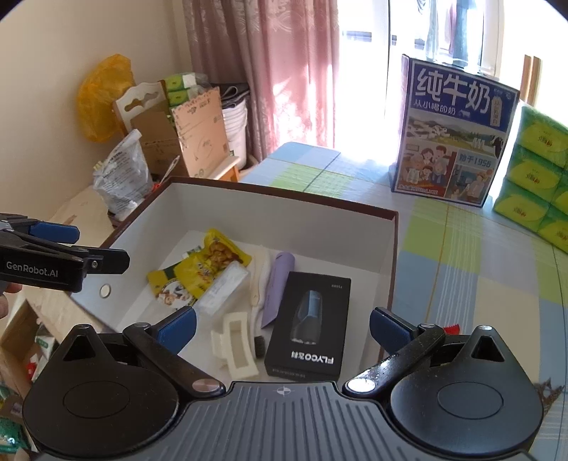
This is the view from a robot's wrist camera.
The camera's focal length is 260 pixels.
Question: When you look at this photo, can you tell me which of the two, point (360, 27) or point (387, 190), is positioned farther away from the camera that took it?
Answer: Between point (387, 190) and point (360, 27), the one that lies farther from the camera is point (360, 27).

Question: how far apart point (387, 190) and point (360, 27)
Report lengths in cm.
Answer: The distance separating point (387, 190) and point (360, 27) is roughly 124cm.

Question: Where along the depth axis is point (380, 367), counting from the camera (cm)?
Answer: From where the picture was taken, point (380, 367) is about 6cm away.

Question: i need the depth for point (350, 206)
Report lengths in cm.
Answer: From where the picture was taken, point (350, 206) is about 31cm away.

